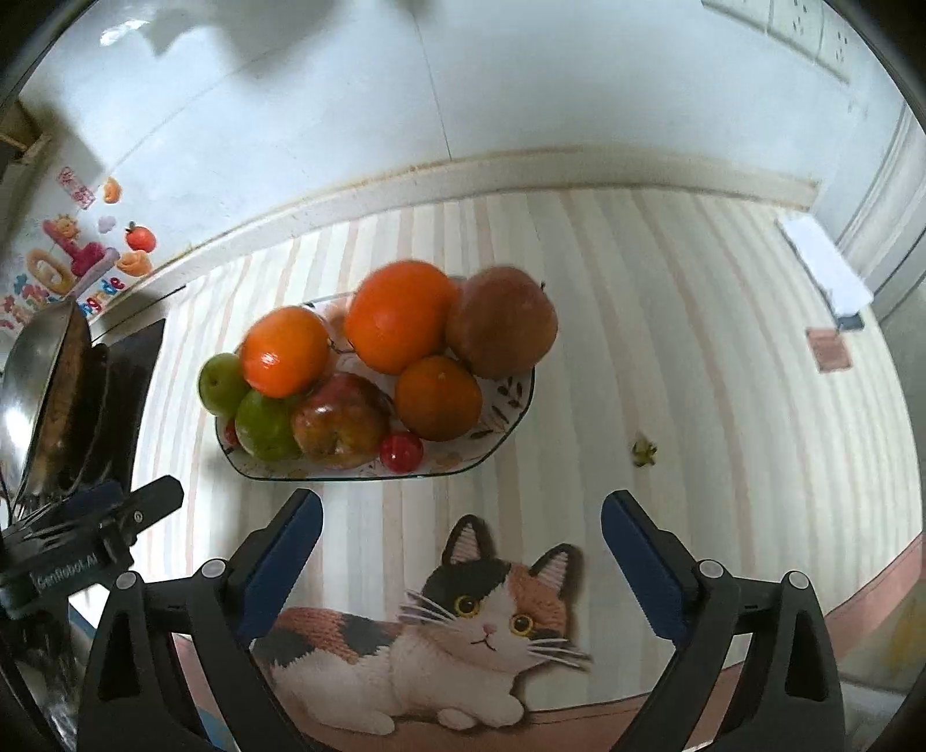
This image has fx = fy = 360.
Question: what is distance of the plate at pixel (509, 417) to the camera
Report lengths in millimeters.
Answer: Approx. 230 mm

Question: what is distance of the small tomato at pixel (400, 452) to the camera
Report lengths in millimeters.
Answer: Approx. 212 mm

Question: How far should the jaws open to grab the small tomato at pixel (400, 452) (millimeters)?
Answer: Approx. 27 mm

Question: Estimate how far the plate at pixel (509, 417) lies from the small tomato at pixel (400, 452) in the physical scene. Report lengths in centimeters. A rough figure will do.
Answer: Approx. 7 cm

